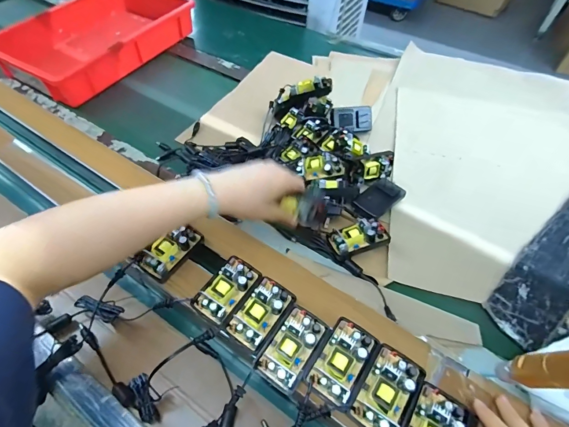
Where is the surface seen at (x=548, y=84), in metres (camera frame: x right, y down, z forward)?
(0.586, -0.289, 0.794)

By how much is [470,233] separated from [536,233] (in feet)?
0.30

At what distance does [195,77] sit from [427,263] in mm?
668

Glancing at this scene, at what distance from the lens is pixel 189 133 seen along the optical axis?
2.132 feet

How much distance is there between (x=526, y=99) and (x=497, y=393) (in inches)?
25.82

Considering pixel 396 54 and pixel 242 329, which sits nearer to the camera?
pixel 242 329

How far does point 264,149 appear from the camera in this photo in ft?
1.85

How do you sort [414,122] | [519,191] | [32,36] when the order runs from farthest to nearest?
[32,36] → [414,122] → [519,191]

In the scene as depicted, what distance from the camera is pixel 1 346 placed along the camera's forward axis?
0.22 metres

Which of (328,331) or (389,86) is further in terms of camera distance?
(389,86)

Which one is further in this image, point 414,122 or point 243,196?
point 414,122

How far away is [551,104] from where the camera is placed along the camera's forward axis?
740mm

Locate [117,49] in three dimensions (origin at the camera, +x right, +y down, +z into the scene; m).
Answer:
(-0.369, -0.362, 0.695)

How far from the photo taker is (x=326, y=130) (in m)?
0.63

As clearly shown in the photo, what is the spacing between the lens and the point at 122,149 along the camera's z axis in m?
0.60

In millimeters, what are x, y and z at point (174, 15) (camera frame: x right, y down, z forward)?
(-272, -489, 792)

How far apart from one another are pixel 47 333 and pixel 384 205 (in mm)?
500

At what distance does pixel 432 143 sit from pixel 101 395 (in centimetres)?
65.2

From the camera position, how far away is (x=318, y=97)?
647 millimetres

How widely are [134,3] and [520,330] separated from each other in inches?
46.69

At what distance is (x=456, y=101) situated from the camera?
73.9 centimetres

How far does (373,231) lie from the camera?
481 millimetres

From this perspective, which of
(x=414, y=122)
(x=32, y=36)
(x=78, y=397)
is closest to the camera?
(x=78, y=397)
